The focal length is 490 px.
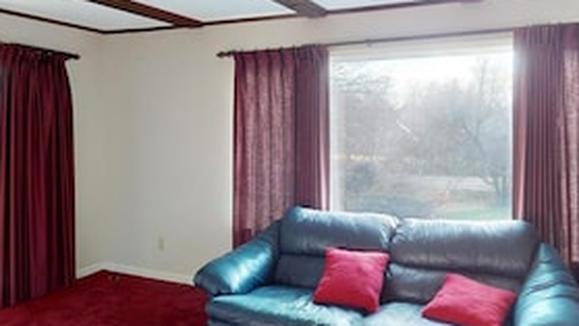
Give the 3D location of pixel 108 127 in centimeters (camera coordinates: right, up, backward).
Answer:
(-177, 38, -496)

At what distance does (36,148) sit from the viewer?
4.20 metres

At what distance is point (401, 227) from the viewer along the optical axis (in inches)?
134

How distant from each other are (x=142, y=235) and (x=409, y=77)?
294 cm

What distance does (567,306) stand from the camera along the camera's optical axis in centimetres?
234

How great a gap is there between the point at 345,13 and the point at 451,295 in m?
2.19

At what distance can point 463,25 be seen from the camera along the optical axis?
3352mm

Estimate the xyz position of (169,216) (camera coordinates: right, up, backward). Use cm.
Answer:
(-111, -47, -472)

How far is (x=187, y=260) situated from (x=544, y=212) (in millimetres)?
3029

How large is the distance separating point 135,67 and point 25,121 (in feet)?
3.60

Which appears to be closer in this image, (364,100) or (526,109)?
(526,109)

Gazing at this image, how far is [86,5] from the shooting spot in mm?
3649

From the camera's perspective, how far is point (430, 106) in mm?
3605

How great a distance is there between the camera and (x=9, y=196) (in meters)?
4.04

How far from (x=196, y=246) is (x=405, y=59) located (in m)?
2.49

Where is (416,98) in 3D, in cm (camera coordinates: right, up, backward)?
(96, 50, -365)

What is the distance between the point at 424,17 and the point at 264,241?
6.52 ft

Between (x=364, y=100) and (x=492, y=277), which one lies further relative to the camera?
(x=364, y=100)

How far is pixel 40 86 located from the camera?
417 cm

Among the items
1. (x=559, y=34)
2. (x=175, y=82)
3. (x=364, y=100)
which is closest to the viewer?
(x=559, y=34)

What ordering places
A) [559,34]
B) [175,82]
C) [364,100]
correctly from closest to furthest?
[559,34] < [364,100] < [175,82]

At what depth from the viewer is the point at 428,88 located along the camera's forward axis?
3.60 metres

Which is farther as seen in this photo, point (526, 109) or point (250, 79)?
point (250, 79)
